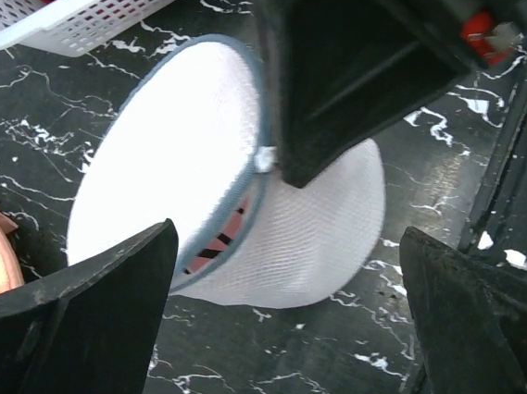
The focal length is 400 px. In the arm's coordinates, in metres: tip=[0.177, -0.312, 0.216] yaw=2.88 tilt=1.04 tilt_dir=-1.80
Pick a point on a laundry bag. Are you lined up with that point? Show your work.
Laundry bag: pixel (277, 240)
Where the gripper would land if it went straight down: (293, 238)
Offset right in the picture ~ -0.008 m
Offset up in the picture ~ -0.001 m
Picture right, in the arm's axes = (cos(yaw), sin(yaw)) = (cos(2.88), sin(2.88)) = (-0.966, 0.259)
Picture up, in the arm's axes = (-sin(yaw), cos(yaw)) = (-0.259, -0.966)
Move = offset right * picture right + offset up * picture up = -0.008 * (-0.966, 0.259) + (-0.001) * (-0.259, -0.966) = (0.008, -0.001) m
Goal = tip + move = (0.177, -0.312) + (0.008, -0.001) = (0.185, -0.313) m
Distance to move = sqrt(0.008**2 + (-0.001)**2) = 0.008 m
Lined up (within 0.02 m)? 0.008 < 0.02, so yes
